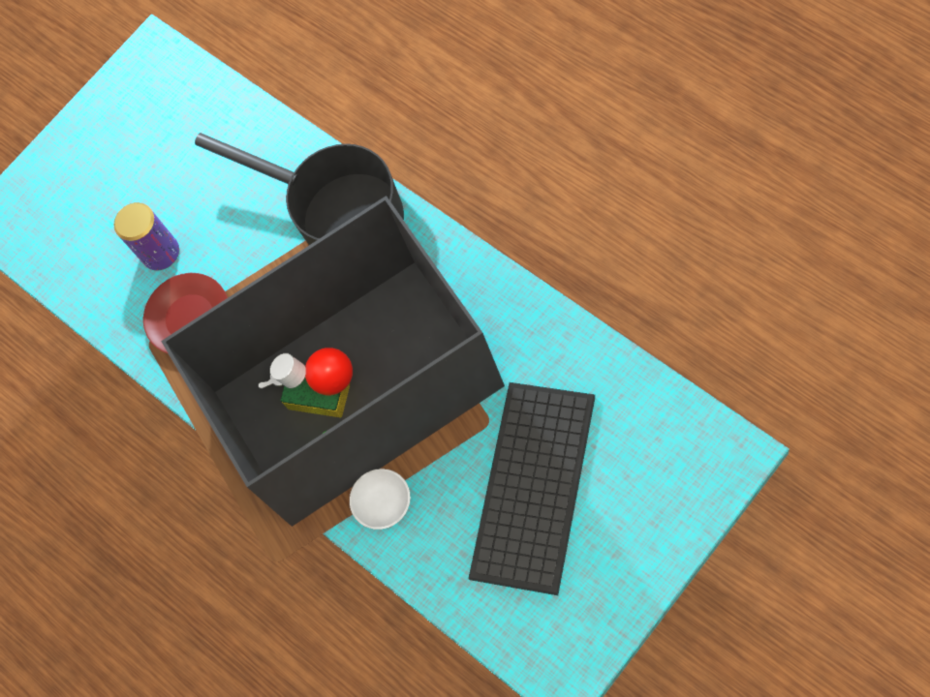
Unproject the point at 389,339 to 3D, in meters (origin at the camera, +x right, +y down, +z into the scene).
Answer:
(-0.116, -0.014, 2.194)

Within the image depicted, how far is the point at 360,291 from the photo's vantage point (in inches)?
87.12

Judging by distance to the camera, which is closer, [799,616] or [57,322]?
[799,616]

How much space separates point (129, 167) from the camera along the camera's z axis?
2.388 meters

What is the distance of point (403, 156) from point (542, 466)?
1240 mm

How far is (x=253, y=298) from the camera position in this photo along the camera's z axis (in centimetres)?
205.0

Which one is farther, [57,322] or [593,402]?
[57,322]

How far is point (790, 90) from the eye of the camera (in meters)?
3.034

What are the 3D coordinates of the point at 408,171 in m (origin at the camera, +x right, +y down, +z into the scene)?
(-0.124, -0.387, 3.115)

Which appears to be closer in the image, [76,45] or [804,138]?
[804,138]

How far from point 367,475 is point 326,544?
2.556ft

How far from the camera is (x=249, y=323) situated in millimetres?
2101

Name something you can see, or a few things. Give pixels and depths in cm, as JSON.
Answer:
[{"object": "can", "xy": [146, 236], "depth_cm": 220.4}, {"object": "cylinder", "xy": [288, 371], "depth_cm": 206.6}]

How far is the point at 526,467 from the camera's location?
207.1 cm

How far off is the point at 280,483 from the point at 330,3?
1670 mm

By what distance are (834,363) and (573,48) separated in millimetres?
919

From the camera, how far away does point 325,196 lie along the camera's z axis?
230.2 cm

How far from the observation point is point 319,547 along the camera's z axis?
2.841 meters
